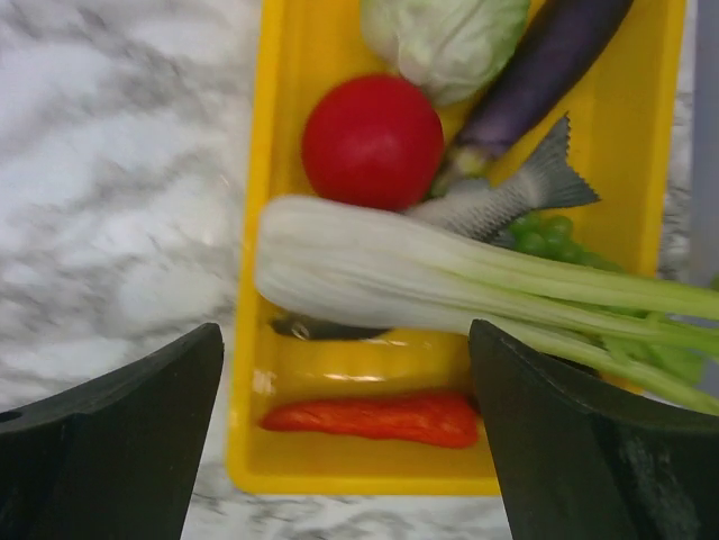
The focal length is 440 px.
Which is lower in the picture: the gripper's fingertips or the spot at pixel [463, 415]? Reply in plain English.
The spot at pixel [463, 415] is lower in the picture.
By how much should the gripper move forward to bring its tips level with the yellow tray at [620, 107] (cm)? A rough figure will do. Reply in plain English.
Counting only the direction the gripper points, the yellow tray is ahead of the jaw tips by 19 centimetres.
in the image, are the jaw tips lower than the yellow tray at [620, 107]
Yes.
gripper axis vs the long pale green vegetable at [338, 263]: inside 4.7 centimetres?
Yes
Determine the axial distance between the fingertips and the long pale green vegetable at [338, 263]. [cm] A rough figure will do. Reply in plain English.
Along where the gripper points, the separation between its tips and the long pale green vegetable at [338, 263] is 5 centimetres.
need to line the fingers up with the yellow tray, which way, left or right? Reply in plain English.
Relative to the gripper, the yellow tray is on the right.
